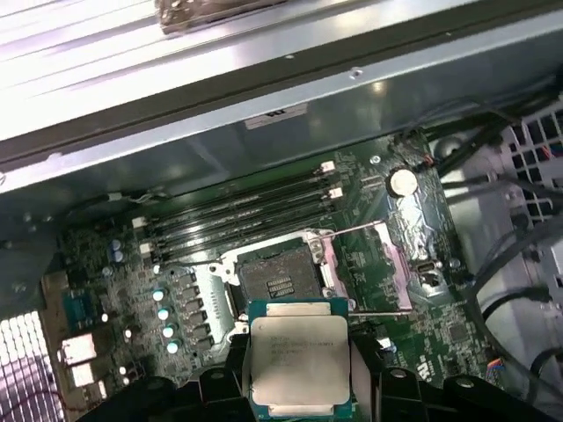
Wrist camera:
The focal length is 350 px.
Of the two, the point at <425, 18> and the point at <472, 202>, the one nearest the camera is the point at <425, 18>.
From the lens, the cpu cover at <400, 274> is about 27 cm away.
Measured from the camera, the point at <442, 343> is 27 cm away.
Between the point at <71, 347> and the cpu cover at <400, 274>, the distance is 25 cm.
